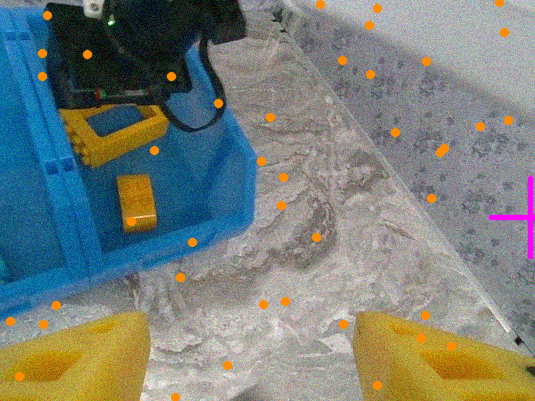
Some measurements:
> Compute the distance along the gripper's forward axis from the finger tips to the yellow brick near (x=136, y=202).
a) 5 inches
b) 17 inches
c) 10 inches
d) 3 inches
c)
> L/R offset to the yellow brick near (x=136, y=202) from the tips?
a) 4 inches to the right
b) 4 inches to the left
b)
